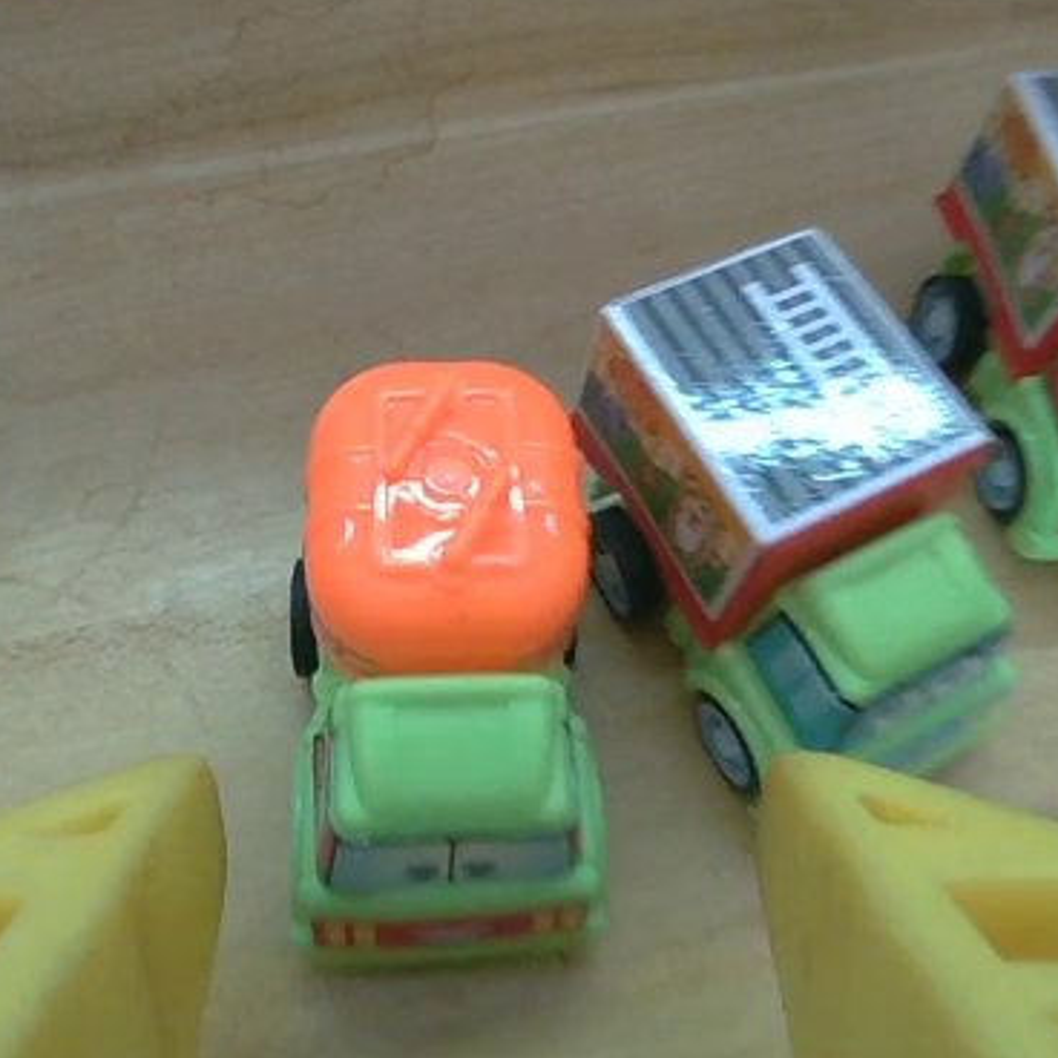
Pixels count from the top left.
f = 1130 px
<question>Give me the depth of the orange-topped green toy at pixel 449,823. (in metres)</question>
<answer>0.091 m</answer>
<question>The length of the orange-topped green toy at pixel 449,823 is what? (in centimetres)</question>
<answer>5.5 cm</answer>
